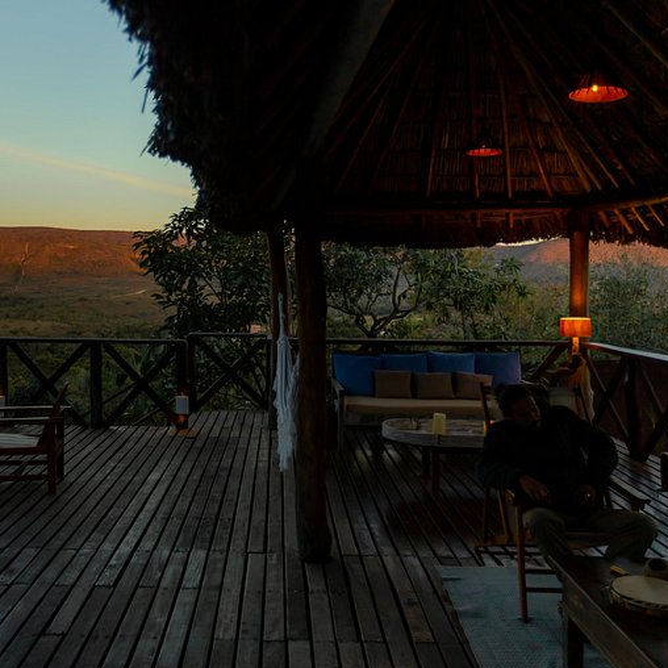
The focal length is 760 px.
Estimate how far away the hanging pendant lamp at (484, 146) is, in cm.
602.0
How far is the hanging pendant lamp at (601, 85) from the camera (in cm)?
441.8
